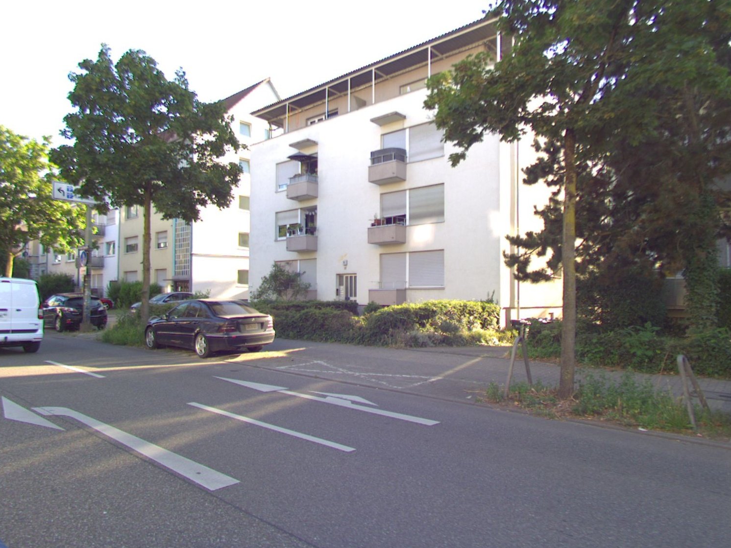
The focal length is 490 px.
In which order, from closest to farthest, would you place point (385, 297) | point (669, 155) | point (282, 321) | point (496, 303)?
point (669, 155) < point (282, 321) < point (496, 303) < point (385, 297)

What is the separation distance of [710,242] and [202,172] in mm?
12588

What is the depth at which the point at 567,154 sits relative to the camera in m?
7.43

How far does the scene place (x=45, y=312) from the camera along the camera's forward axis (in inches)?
435

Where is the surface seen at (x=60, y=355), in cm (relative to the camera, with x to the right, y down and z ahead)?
(-728, 190, 1152)

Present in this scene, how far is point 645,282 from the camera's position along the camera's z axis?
43.7ft

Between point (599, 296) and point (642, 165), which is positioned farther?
point (599, 296)

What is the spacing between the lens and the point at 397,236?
2178 centimetres

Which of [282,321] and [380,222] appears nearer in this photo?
[282,321]

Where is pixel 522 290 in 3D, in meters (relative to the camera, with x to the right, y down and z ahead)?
(6.63, 0.68, 20.82)

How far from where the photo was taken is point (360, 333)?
14.2 m

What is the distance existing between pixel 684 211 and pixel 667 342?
2.57 m

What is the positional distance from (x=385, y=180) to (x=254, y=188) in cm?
1070

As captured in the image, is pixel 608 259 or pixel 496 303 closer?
pixel 608 259

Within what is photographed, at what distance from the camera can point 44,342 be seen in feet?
36.0

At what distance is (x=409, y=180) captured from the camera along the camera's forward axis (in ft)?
73.1

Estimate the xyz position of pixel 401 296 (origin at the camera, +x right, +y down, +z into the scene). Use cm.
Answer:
(158, 96, 2194)

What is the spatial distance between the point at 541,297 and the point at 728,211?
11493 millimetres

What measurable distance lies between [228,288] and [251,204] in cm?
795

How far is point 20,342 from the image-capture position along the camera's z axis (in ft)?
34.6

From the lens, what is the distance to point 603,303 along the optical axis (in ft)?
47.2

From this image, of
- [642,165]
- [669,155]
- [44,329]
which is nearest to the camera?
[669,155]

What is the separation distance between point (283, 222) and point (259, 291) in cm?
424
